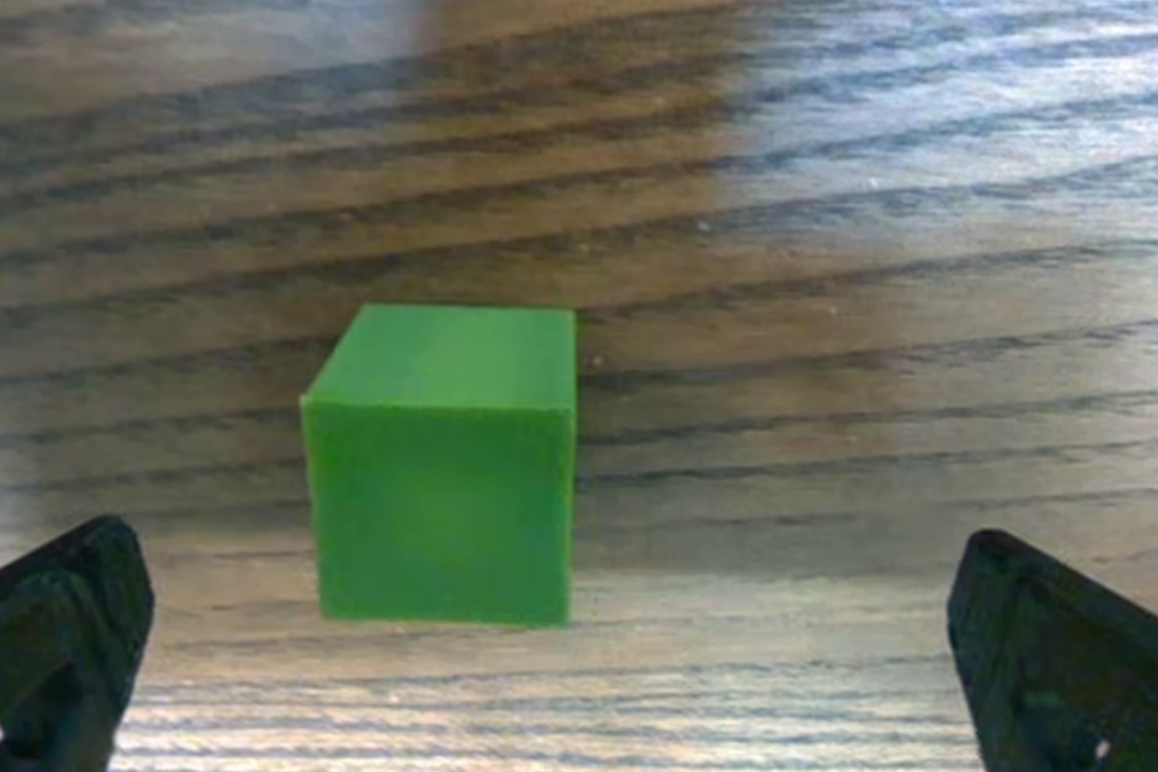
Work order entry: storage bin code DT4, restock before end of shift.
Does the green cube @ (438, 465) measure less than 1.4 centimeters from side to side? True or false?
False
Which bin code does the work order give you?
The work order gives bin code DT4.
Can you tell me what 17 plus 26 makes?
17 plus 26 makes 43.
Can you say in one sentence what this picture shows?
A plain block sits on a wood-grain surface between the two dark fingers of my gripper.
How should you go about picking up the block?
I should centre my open fingers on it and close them gently on two opposite flat sides.
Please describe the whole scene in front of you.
I'm looking down at a brown wood-grain surface with streaks of dark grain and some bright reflections. A single green cube rests on it, left of centre. The dark tips of my two gripper fingers show at the lower left and lower right.
